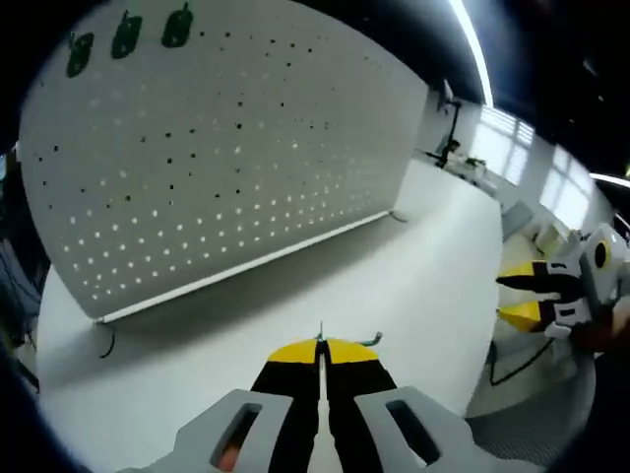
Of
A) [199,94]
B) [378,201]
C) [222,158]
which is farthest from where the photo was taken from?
[378,201]

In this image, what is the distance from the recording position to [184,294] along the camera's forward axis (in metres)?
0.25

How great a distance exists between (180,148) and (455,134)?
550.1cm

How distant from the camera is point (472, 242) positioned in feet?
1.69

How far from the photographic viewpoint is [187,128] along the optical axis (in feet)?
0.50

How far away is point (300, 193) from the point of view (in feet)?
1.00

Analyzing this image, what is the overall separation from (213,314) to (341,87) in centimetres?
35.1

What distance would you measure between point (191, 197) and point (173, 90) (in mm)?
119

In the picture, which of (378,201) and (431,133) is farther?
(431,133)

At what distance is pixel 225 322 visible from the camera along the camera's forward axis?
0.755 ft

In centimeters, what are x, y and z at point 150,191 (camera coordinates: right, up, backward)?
(-16.9, 5.0, -15.6)

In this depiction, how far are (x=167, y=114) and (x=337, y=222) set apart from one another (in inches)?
13.41

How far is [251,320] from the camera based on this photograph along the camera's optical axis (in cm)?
24.1

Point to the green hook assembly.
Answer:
(372,342)

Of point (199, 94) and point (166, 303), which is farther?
point (166, 303)

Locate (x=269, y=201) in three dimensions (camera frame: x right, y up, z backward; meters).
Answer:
(-0.066, 0.053, -0.273)

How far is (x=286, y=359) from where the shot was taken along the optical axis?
3.20 inches

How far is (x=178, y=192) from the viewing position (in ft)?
0.59
